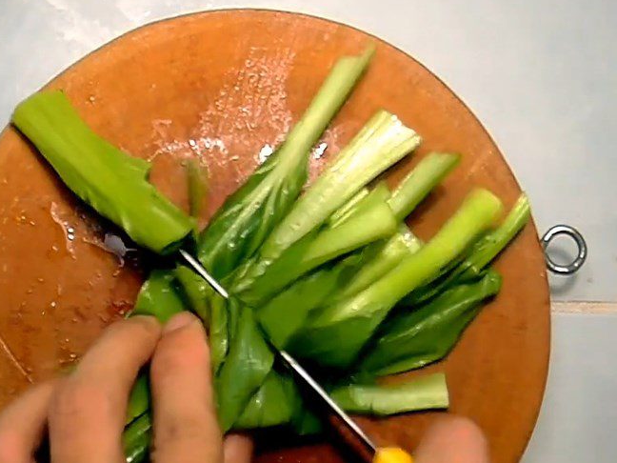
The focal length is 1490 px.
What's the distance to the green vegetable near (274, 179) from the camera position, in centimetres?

57 centimetres

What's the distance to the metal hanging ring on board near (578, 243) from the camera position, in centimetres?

64 centimetres

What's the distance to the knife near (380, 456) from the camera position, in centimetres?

54 centimetres

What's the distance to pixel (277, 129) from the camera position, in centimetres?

58 centimetres

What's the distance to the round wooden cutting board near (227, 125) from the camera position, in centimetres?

58 centimetres

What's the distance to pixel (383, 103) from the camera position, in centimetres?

58 centimetres

